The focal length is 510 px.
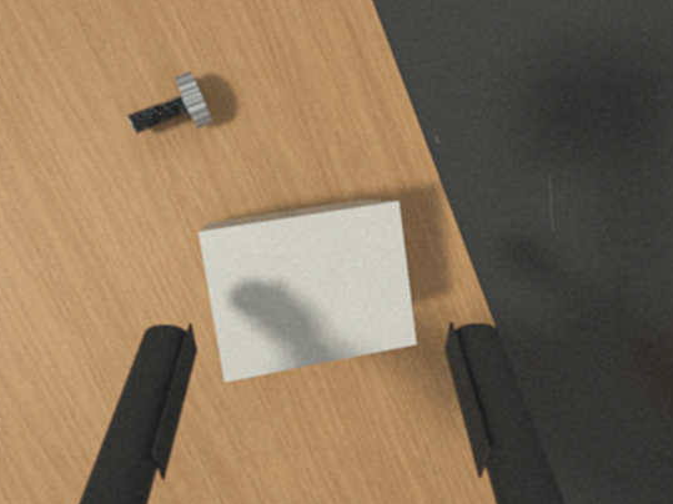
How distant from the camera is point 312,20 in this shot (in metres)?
0.195

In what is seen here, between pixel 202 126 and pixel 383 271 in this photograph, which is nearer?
pixel 383 271

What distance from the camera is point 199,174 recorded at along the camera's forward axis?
0.193 meters

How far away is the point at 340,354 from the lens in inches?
6.36

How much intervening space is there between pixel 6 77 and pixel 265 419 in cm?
16.2

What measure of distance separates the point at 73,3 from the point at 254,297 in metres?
0.127

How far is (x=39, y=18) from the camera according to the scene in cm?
17.7

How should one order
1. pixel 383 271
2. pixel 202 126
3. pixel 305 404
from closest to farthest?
pixel 383 271, pixel 202 126, pixel 305 404

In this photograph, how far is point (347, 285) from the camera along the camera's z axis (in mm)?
159

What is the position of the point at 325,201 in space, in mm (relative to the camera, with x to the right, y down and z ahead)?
(-5, -20, 204)

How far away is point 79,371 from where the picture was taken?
0.193 m

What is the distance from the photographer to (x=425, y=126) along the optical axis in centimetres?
20.9

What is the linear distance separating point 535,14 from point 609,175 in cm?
7.7

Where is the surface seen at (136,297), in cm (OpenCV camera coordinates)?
(-7.7, 1.8, 19.4)

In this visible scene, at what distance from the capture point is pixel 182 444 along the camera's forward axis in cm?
20.4

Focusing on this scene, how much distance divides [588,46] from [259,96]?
5.61 inches
